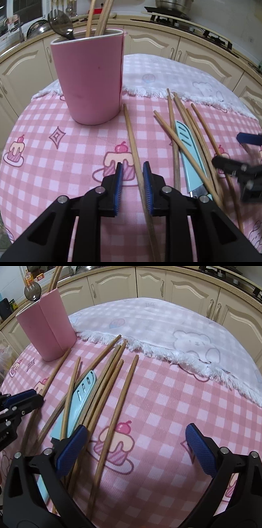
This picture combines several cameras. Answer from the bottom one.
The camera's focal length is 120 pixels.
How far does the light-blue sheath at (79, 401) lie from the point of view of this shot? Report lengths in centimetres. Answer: 13.5 centimetres
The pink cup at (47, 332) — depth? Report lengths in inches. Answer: 5.3 inches
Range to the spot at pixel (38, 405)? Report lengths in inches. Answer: 5.3 inches
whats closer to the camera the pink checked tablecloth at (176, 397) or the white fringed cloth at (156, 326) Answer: The pink checked tablecloth
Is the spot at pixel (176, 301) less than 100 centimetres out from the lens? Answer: Yes
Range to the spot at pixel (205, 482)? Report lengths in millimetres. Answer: 85 millimetres
